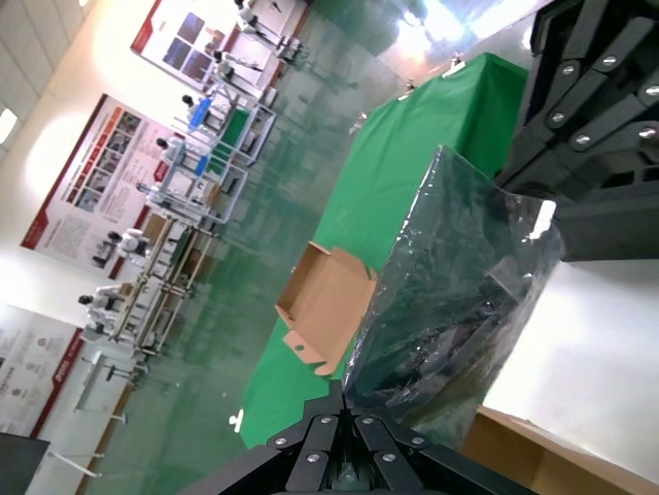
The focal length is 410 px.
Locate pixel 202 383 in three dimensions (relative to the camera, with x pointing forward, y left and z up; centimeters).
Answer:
(512.6, 158.5, -174.8)

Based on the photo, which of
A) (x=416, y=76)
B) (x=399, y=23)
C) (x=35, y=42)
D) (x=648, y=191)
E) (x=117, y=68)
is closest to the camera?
(x=648, y=191)

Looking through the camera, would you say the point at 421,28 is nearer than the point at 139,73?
Yes

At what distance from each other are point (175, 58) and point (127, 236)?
12.175 ft

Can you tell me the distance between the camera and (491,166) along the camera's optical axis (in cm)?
97.4

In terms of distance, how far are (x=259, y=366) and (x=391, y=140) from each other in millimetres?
838

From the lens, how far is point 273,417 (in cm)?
111.8

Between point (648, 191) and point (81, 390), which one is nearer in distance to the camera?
point (648, 191)

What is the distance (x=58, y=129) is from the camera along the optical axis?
286.65 inches

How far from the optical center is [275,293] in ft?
14.380

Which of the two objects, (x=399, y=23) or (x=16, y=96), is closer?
(x=399, y=23)

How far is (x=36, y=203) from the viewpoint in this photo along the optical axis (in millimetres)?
7189

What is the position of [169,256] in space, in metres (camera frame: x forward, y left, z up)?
(6.748, 2.634, -0.177)

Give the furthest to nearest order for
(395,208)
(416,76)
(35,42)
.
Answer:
1. (35,42)
2. (416,76)
3. (395,208)

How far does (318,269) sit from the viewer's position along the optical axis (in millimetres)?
1246

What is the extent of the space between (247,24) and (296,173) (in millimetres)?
3916

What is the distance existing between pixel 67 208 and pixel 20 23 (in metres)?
3.097

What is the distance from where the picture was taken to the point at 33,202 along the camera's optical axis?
7.168 metres

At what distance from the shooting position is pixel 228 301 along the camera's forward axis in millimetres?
5675

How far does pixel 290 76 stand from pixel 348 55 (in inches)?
120.95

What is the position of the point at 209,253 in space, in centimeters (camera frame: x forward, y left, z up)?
(710.6, 206.0, -13.1)

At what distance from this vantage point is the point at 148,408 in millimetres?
6665

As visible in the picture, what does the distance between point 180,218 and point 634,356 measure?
273.04 inches
